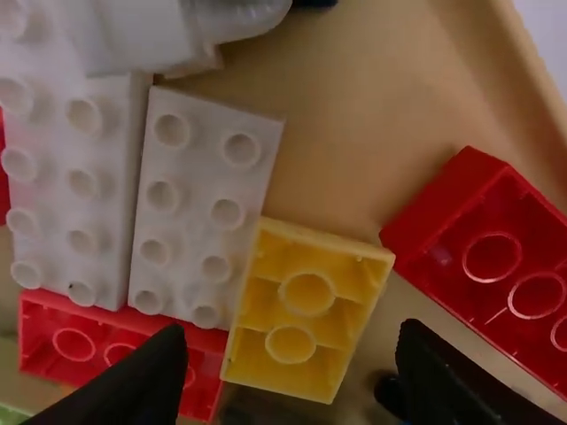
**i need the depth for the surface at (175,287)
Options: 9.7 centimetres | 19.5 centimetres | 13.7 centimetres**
9.7 centimetres

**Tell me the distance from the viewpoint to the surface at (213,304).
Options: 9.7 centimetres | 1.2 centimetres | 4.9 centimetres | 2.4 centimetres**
9.7 centimetres

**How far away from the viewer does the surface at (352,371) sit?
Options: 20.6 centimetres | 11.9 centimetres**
11.9 centimetres

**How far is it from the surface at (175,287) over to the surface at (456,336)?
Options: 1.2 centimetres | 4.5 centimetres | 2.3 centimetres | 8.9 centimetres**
8.9 centimetres

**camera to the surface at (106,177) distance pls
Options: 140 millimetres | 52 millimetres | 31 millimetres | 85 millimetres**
85 millimetres

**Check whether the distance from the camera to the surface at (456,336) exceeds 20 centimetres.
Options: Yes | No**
No

